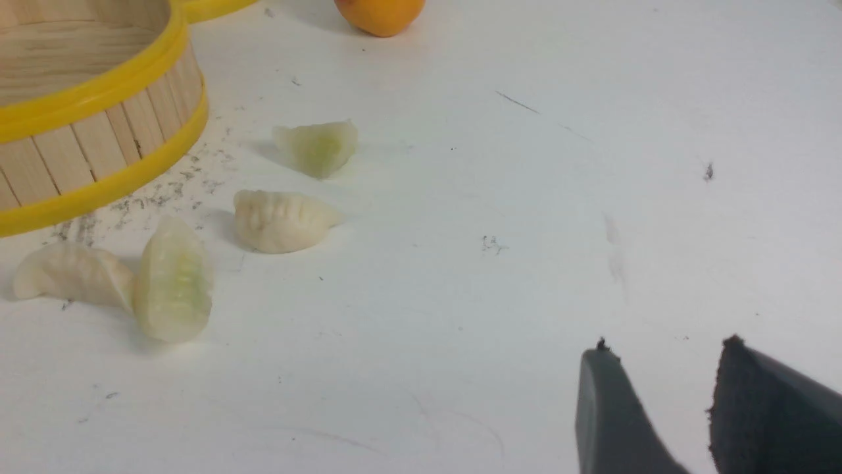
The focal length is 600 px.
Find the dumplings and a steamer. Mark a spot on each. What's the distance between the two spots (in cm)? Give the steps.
Dumplings: at (283, 222), depth ≈ 30.4 cm
Steamer: at (99, 142), depth ≈ 32.2 cm
Offset across the image ≈ 11.2 cm
Depth offset = 32.2 - 30.4 = 1.8 cm
Straight-line distance = √(offset across the image² + depth offset²) = √(11.2² + 1.8²) = 11.3 cm
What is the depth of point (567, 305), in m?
0.282
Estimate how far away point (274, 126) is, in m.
0.404
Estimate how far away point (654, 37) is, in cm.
48.9
